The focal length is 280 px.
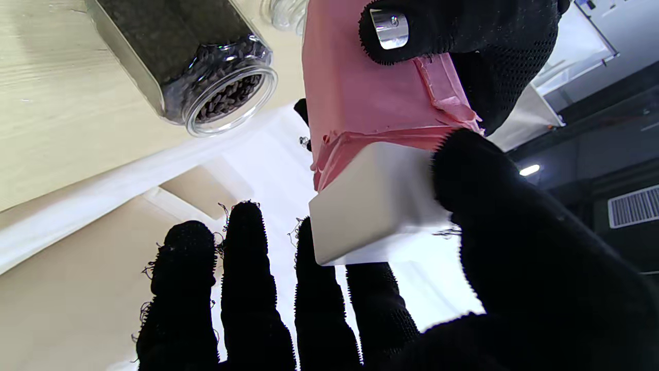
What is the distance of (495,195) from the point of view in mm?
65

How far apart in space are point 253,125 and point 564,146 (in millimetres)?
4441

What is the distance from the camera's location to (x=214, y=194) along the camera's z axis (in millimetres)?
564

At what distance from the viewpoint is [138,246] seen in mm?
455

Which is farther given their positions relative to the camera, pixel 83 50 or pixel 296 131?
pixel 296 131

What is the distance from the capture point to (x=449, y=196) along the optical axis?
0.248ft

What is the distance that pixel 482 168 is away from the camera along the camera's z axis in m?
0.070

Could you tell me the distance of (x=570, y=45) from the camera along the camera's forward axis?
267.6 centimetres

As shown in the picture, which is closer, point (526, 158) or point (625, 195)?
point (625, 195)

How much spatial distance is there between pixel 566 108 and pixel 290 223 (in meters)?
4.772

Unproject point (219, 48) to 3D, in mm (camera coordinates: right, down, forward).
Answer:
(-80, -104, 214)

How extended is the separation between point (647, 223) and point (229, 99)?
12.309 ft

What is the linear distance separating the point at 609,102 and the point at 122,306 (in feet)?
16.327

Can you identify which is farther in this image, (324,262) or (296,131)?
(296,131)

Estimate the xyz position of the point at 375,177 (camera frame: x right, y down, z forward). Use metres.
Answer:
(0.015, -0.002, 0.085)

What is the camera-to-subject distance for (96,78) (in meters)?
0.309

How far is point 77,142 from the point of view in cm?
37.5
